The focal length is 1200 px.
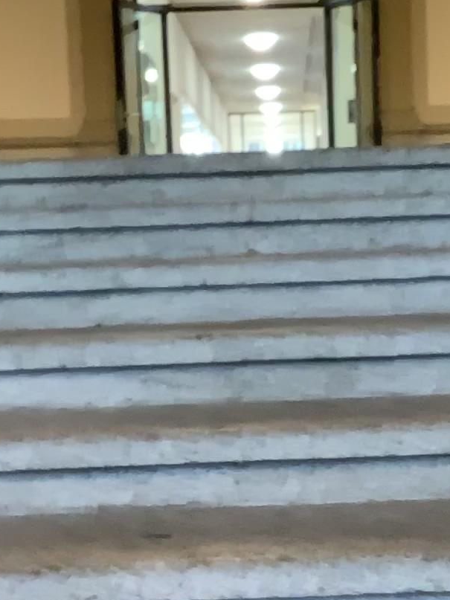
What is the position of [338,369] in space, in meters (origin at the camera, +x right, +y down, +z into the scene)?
(0.24, 0.15, 2.54)

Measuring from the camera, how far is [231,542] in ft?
6.66

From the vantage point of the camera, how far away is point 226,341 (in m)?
2.65

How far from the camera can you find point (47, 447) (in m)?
2.34

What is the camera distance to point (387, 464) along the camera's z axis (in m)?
2.26

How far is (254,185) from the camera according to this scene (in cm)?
349

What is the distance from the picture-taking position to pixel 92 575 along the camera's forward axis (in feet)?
6.47

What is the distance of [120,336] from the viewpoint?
8.83 ft

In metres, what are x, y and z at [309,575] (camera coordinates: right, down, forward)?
(0.14, 0.45, 1.94)

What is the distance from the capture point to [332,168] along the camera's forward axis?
3423 mm

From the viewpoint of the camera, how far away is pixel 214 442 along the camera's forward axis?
234cm
